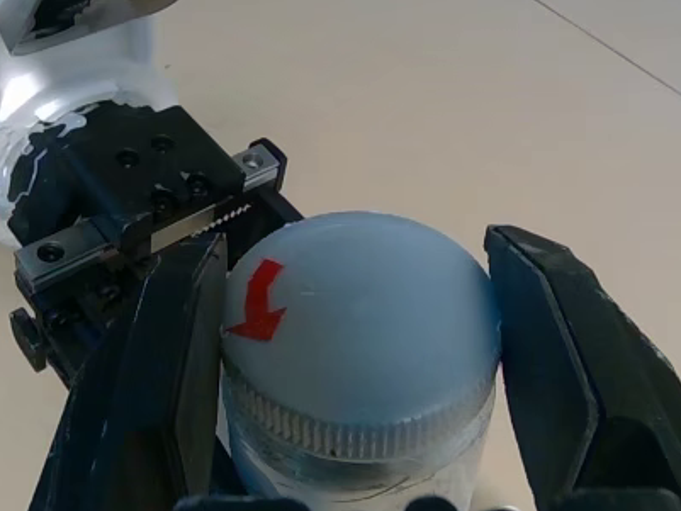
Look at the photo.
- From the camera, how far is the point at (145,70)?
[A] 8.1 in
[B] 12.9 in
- A
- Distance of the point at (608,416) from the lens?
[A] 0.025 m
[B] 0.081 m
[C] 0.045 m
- B
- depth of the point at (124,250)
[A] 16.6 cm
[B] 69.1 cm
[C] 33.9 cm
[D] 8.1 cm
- A
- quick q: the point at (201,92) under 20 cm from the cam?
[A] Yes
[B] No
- B
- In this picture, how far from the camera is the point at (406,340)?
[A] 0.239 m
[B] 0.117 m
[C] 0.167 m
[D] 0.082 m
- B
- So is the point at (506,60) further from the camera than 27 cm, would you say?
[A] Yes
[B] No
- A
